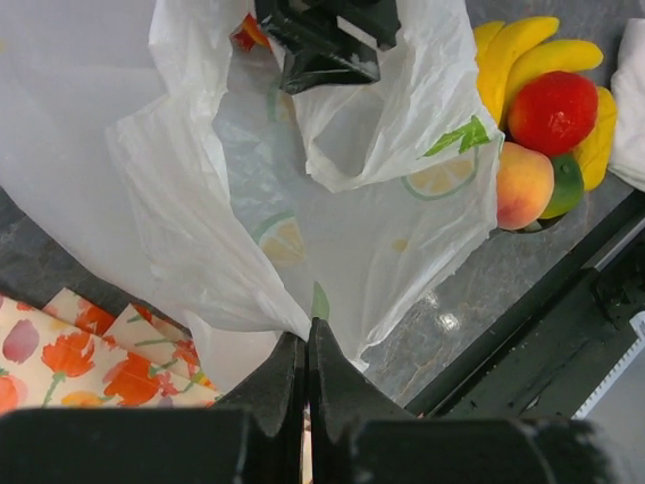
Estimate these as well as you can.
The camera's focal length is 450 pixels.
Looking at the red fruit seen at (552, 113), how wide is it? approx. 7.3 cm
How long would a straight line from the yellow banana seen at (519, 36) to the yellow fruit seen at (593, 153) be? approx. 15.4 cm
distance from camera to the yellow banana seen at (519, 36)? approx. 41.4 cm
